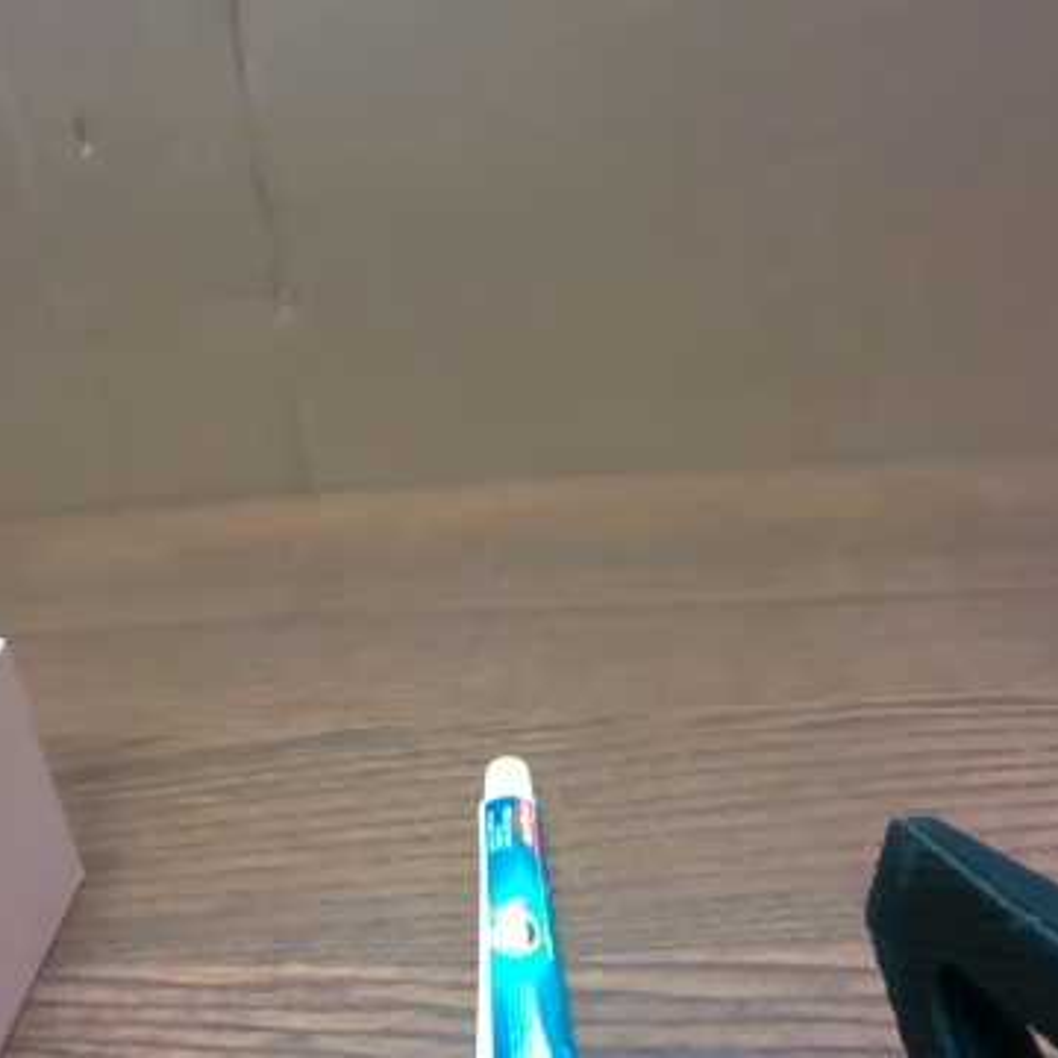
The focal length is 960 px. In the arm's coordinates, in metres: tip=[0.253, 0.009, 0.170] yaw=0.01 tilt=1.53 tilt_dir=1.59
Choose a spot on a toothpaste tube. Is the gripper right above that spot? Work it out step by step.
Toothpaste tube: pixel (509, 912)
Spot straight below the gripper: below the image
Gap right in the image ≈ 0.015 m
Gap up in the image ≈ 0.141 m
Image right, in the arm's axes = (cos(yaw), sin(yaw)) = (cos(0.01), sin(0.01)) = (1.000, 0.010)
Image up, in the arm's axes = (-sin(yaw), cos(yaw)) = (-0.010, 1.000)
Move = gap right × image right + gap up × image up = 0.015 × (1.000, 0.010) + 0.141 × (-0.010, 1.000) = (0.014, 0.141) m
New position = tip + move = (0.253, 0.009) + (0.014, 0.141) = (0.267, 0.150) m
Distance to move = √(0.014² + 0.141²) = 0.142 m
Lined up (within 0.02 m)? 0.142 ≥ 0.02, so no
